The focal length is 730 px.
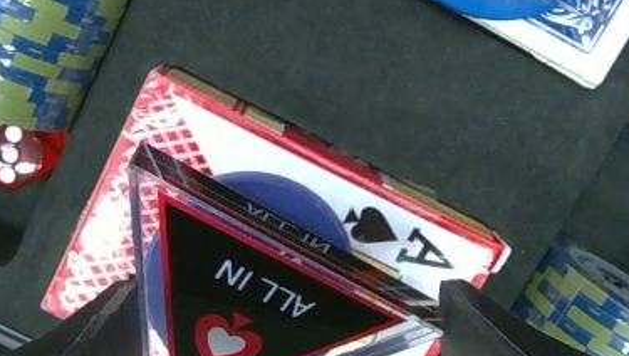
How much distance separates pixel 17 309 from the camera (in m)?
0.185

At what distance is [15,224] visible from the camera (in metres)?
0.199

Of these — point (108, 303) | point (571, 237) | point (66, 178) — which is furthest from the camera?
point (571, 237)

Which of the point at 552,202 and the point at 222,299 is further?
the point at 552,202

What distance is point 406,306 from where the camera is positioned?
15.0 cm

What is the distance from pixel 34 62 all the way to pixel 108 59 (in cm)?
1.9

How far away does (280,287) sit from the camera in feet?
0.483

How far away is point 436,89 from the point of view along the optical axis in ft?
0.549

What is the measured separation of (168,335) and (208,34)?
6.6 cm

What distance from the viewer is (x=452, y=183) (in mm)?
174

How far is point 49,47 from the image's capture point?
0.153 metres

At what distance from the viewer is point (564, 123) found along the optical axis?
0.557 ft

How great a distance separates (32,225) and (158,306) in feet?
0.159

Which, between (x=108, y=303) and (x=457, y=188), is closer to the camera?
(x=108, y=303)

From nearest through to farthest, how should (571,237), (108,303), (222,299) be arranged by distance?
(108,303), (222,299), (571,237)

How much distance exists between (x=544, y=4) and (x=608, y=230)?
7.6cm

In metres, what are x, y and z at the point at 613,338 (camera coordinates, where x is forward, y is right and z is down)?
(0.168, 0.067, 0.036)

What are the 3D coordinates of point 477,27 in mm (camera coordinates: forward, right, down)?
(163, 37, -34)

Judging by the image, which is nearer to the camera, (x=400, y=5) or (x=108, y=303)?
(x=108, y=303)

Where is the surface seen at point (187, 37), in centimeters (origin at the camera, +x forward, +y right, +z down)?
(16.5, -2.9, -3.2)

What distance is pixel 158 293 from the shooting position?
14.9 centimetres

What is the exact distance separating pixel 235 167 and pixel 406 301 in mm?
47

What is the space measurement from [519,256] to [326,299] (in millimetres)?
57
